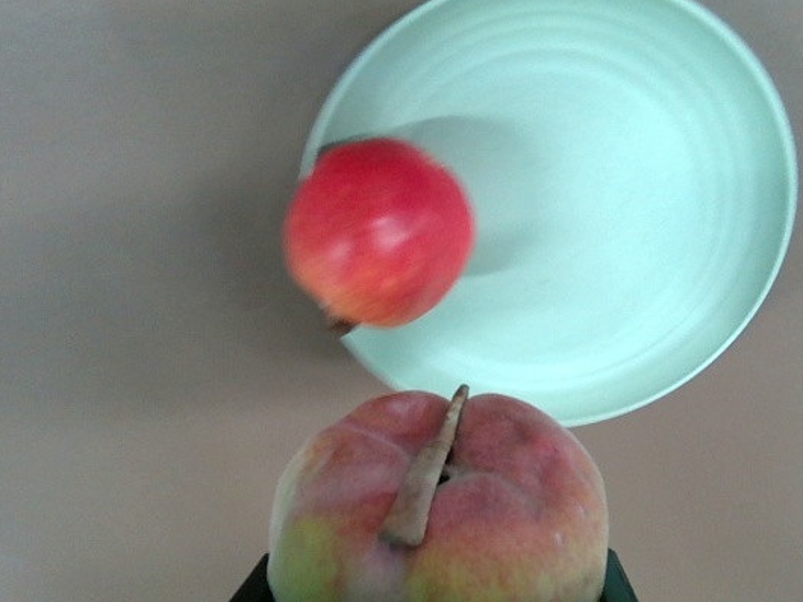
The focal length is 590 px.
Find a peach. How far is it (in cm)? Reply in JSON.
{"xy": [440, 528], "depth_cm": 11.8}
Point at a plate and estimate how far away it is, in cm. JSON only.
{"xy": [612, 132], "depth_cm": 26.1}
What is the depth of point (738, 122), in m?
0.25
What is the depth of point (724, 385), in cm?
35.1
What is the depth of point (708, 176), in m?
0.27
